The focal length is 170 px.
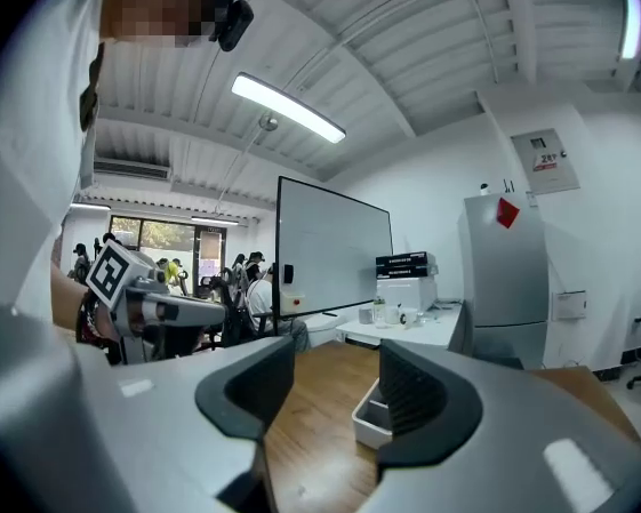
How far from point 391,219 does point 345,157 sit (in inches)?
54.58

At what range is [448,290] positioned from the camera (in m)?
1.392

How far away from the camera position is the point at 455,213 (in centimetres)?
139.0

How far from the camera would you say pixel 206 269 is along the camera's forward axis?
474.4 cm

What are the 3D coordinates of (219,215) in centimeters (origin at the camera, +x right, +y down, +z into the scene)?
(-308.9, -124.3, 486.1)

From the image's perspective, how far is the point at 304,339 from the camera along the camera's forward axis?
1.927 metres

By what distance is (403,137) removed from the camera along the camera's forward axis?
186.1 centimetres

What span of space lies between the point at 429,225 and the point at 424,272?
36.70 inches

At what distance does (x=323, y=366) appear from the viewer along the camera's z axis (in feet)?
1.842

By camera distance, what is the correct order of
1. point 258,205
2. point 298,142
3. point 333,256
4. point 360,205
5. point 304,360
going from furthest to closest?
point 258,205 > point 298,142 > point 360,205 > point 333,256 > point 304,360

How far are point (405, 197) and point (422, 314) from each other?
1485 mm

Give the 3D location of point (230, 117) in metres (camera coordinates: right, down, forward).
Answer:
(-1.148, -1.701, 1.663)

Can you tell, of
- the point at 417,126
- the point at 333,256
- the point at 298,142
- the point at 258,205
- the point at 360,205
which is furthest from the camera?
the point at 258,205

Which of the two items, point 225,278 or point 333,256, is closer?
point 333,256

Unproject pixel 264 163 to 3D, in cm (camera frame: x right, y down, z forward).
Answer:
(-89.7, -144.4, 247.1)

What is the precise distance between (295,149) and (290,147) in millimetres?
73

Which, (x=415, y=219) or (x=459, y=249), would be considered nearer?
(x=459, y=249)

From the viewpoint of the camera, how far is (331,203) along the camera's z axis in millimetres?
1284

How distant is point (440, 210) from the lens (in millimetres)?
1512

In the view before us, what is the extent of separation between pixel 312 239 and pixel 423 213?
4.379ft

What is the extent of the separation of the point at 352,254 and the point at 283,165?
2.037m

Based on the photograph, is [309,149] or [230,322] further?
[309,149]

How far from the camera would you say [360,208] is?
1.469 m
